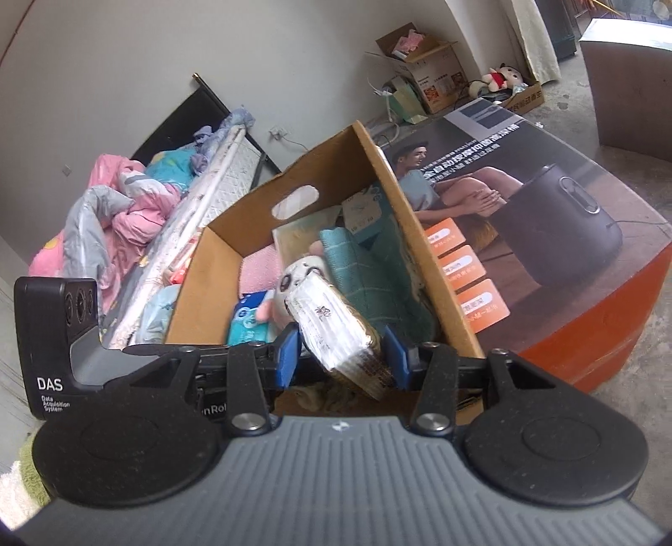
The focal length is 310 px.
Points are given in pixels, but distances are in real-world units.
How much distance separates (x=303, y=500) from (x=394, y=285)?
23.5cm

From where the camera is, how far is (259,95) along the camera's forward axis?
1.77 metres

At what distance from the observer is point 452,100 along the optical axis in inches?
60.36

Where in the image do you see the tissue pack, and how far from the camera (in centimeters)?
(336,332), 12.2 centimeters

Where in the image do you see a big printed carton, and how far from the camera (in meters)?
[567, 235], 0.291 meters

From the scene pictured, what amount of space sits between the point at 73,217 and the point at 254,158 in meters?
1.17

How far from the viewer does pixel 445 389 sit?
0.07 m

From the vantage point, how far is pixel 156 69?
152.6 cm

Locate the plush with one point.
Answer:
[300, 269]

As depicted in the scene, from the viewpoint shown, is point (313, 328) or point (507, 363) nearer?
point (507, 363)

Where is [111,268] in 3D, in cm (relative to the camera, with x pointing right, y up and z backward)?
(-94.2, -5.0, -102.9)

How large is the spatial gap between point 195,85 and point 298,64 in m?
0.68

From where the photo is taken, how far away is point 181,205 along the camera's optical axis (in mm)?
1144

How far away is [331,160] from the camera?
432mm

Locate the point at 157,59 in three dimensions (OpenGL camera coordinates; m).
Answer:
(-1.202, 1.277, -1.486)

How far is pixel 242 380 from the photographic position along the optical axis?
0.07m

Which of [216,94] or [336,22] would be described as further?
[216,94]

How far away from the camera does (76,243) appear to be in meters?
0.86

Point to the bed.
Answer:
(139,235)

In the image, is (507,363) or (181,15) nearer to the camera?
(507,363)

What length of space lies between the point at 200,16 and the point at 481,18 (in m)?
1.59

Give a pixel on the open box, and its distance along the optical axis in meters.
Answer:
[420,261], 0.174 meters
